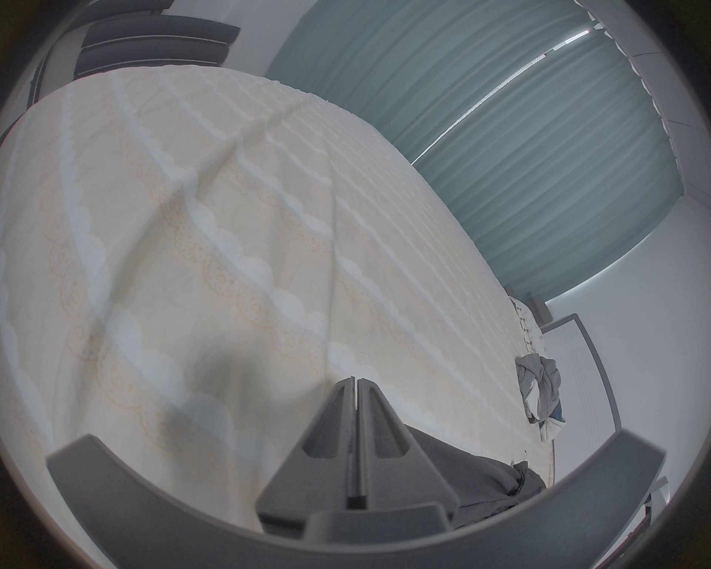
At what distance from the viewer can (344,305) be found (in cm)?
15.1

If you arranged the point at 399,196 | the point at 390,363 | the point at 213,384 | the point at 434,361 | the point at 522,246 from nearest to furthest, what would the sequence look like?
the point at 213,384, the point at 390,363, the point at 434,361, the point at 399,196, the point at 522,246

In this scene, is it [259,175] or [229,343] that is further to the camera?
[259,175]

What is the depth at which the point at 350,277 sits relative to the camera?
17.0 centimetres

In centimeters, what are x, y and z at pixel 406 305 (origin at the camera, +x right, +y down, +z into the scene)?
(5.7, 2.3, 20.7)

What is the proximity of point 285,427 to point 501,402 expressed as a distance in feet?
1.321

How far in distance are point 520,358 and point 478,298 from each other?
1.040 feet

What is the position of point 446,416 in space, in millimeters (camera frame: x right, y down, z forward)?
(96, 137, 165)

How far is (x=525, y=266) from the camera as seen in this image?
1312 mm

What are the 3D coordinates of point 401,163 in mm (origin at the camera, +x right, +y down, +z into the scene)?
(199, -512, 716)

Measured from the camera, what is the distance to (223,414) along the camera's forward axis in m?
0.069

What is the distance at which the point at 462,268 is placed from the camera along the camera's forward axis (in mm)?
476

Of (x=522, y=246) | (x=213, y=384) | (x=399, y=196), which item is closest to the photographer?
(x=213, y=384)

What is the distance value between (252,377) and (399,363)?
119 millimetres

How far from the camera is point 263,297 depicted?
0.110 meters

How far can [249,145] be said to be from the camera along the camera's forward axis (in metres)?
0.163

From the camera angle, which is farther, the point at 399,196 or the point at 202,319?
the point at 399,196

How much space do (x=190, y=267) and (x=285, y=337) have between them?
0.069m

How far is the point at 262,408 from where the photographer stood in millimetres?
81

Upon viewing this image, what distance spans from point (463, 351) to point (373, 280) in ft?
0.609

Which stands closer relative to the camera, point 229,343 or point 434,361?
point 229,343

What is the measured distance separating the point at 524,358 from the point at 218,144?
86.9 cm

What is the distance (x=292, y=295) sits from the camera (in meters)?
0.124
